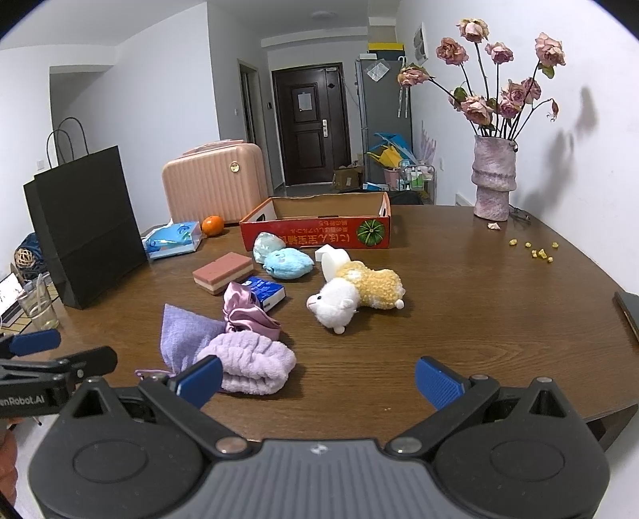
the surface at (338,199) depth (from camera): 800 millimeters.
foreground pick, the bench located at (479,287) vs the surface at (321,502): The surface at (321,502).
depth of the surface at (338,184): 4409 millimeters.
